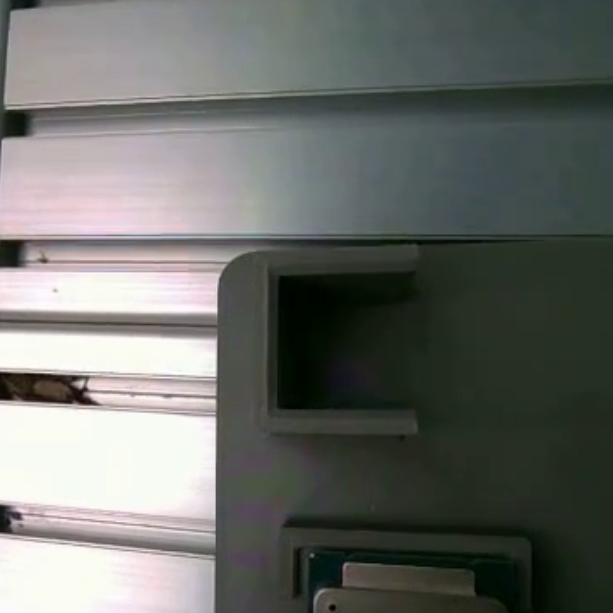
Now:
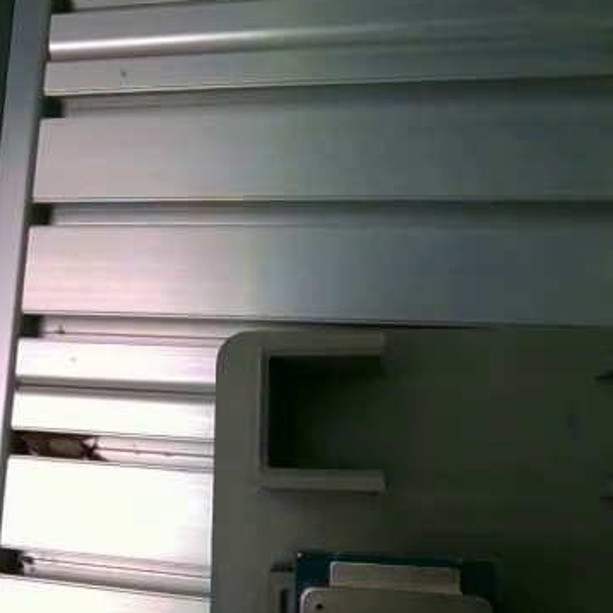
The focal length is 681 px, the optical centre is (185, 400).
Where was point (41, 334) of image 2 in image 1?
[22, 263]
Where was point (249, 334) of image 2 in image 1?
[255, 255]
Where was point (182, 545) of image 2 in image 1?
[183, 497]
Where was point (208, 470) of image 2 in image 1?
[210, 413]
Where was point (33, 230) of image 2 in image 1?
[6, 142]
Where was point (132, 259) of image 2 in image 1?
[120, 173]
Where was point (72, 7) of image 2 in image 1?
out of view
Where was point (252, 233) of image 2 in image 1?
[258, 137]
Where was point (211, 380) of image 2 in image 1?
[213, 310]
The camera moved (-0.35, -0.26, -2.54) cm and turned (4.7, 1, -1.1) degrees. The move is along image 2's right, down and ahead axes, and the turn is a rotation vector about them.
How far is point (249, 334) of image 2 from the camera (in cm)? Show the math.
Match in image 1: (255, 255)
Lens distortion: small
Without the rotation = (255, 255) rotated by (-4.7, -1, 1.1) degrees = (244, 314)
Parallax in y = 314 − 334 = -20 px
Pixels from centre = 314 − 400 = -86 px
Depth = (focal length × move down − pixels from centre × move ahead) ÷ parallax = (681 × (-0.26) − (-86) × (-2.54)) ÷ (-20) = (-177.06 − 218.44) ÷ (-20) = -395.5 ÷ (-20) = 19.8 cm
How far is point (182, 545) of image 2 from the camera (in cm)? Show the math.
Match in image 1: (183, 497)
Lens distortion: small
Without the rotation = (183, 497) rotated by (-4.7, -1, 1.1) degrees = (169, 555)
Parallax in x = 169 − 182 = -13 px
Pixels from centre = 169 − 185 = -16 px
Depth = (focal length × move right − pixels from centre × move ahead) ÷ parallax = (681 × (-0.35) − (-16) × (-2.54)) ÷ (-13) = (-238.35 − 40.64) ÷ (-13) = -278.99 ÷ (-13) = 21.5 cm
